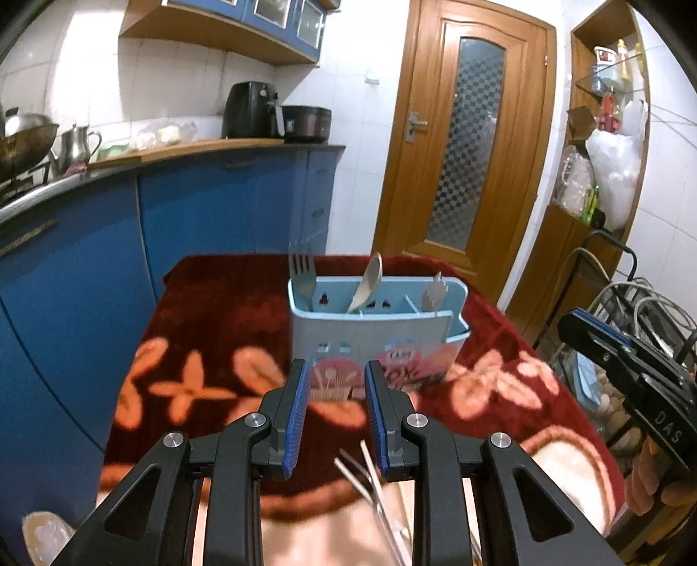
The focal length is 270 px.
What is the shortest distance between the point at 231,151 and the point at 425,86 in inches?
44.22

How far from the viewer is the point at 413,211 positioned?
152.1cm

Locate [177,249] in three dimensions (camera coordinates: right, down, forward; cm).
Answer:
(-45.1, -9.4, 62.4)

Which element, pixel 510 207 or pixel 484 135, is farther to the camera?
pixel 510 207

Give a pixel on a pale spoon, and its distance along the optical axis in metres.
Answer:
(368, 281), 0.261 metres

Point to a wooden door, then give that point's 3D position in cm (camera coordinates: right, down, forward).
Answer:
[470,148], at (66.5, -73.7, 126.0)

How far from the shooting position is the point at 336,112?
138.2cm

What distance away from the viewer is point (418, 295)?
0.304 m

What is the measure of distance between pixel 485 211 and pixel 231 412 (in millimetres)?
1541

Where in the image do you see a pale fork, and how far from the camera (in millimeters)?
(435,292), 238 millimeters

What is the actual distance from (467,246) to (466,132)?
658 millimetres

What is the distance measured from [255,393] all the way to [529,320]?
127.4cm

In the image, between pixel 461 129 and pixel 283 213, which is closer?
pixel 283 213

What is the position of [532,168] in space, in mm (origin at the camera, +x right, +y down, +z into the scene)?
(1005, -639, 1163)

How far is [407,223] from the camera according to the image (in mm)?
1566

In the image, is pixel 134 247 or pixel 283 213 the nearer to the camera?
pixel 134 247

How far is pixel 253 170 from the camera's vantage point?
0.836 meters

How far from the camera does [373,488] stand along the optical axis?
0.599 feet

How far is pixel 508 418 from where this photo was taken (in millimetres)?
255

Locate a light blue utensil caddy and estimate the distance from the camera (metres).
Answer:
[377, 330], 0.228 metres

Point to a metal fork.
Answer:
(301,274)

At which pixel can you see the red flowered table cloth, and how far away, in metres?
(221,348), 0.296 metres

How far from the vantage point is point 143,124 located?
730 mm
